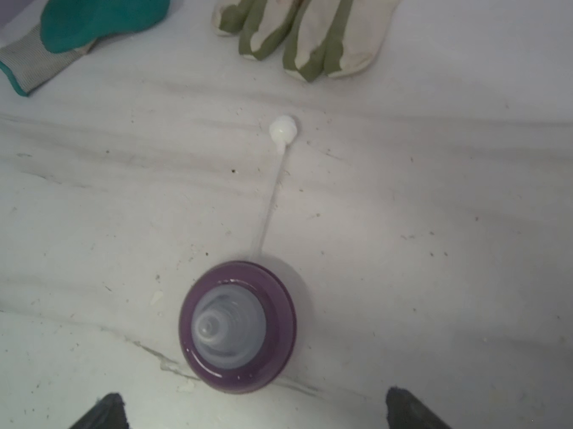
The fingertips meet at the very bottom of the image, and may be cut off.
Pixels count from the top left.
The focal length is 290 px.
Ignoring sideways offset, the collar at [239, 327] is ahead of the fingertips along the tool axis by 0.049 metres.
